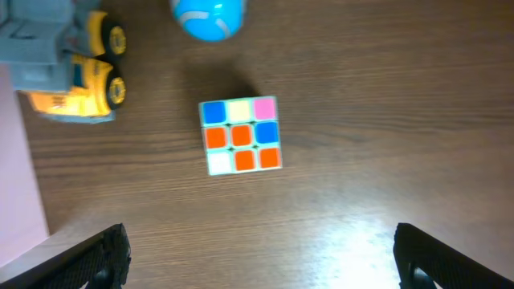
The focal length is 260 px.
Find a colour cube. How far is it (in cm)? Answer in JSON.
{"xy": [239, 120], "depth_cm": 19.6}
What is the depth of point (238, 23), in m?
0.208
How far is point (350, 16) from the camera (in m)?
0.250
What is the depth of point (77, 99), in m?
0.198
